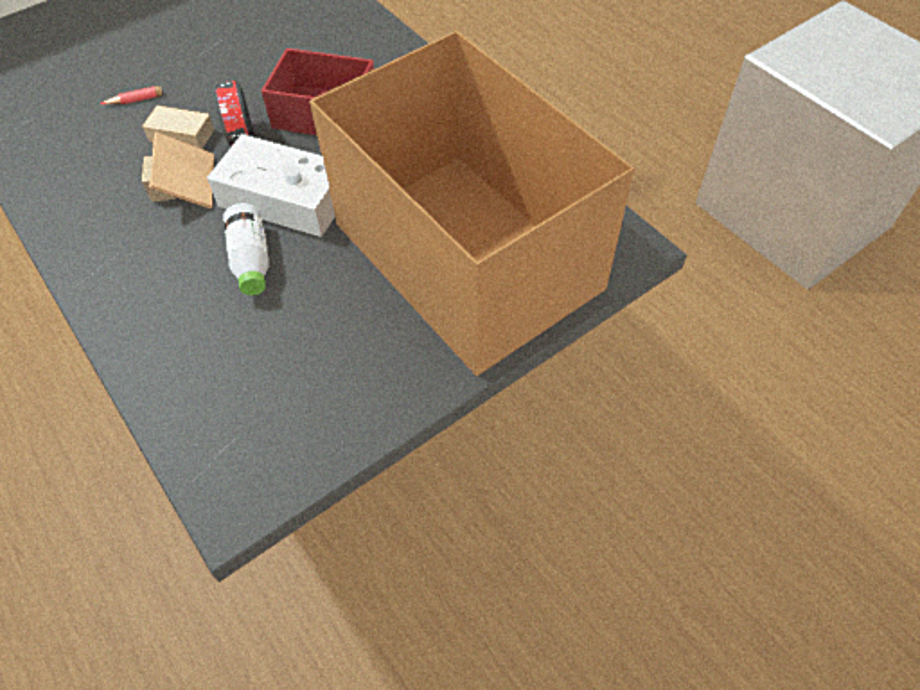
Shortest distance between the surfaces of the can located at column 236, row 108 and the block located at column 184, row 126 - 1.9cm
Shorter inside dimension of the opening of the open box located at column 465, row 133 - 19.5cm
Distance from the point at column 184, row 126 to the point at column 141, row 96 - 12.7cm
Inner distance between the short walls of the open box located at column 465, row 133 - 28.8cm
